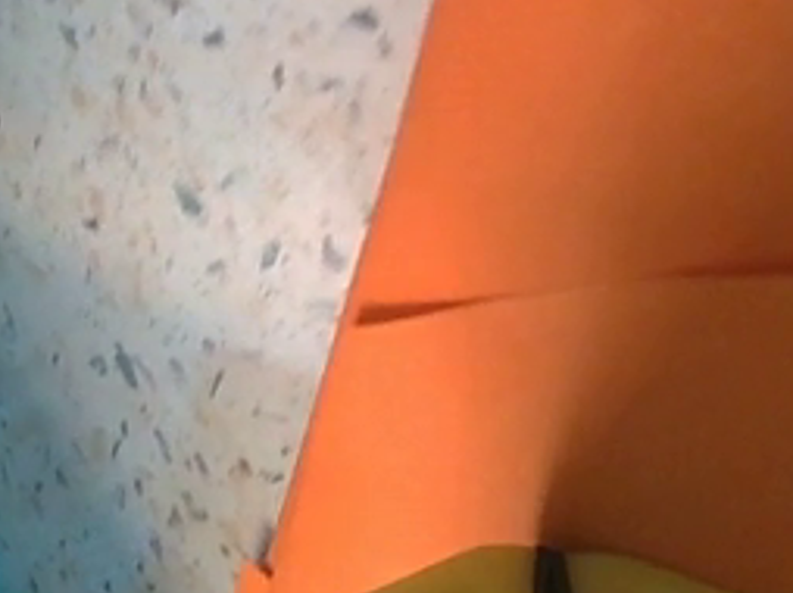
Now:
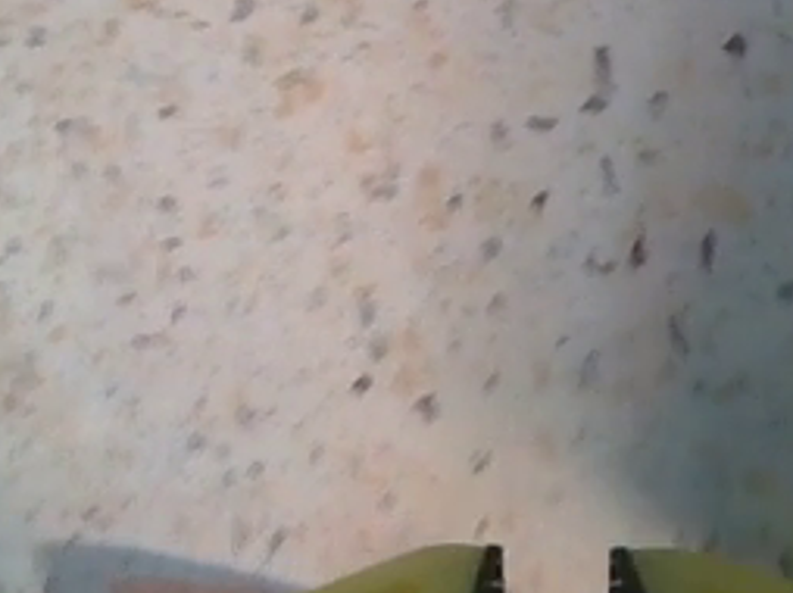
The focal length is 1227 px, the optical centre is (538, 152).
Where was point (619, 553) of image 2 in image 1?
on the gripper
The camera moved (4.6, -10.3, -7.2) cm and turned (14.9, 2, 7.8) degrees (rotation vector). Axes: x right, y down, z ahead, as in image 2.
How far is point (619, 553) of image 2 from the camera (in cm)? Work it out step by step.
Same point in image 1: it moves with the camera, so can't triangulate
Depth ≈ 8.8 cm
